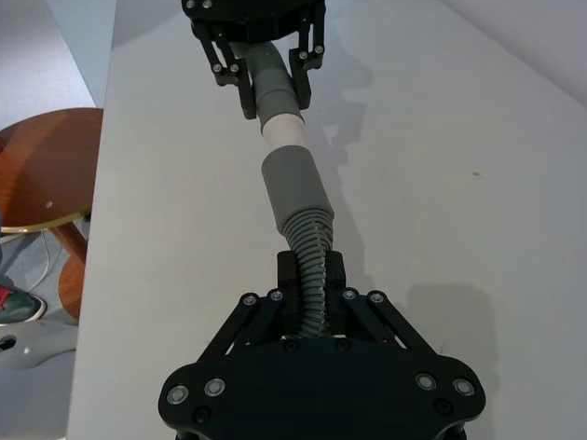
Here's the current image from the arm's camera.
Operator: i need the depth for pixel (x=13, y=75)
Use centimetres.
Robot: 174.6 centimetres
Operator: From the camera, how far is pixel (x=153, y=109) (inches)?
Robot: 14.4 inches
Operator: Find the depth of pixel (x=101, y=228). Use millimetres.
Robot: 281 millimetres
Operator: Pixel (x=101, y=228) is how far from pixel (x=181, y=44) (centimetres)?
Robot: 26.7 centimetres
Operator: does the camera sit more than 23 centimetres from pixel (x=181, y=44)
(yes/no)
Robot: yes
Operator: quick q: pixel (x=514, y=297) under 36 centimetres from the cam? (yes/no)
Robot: yes
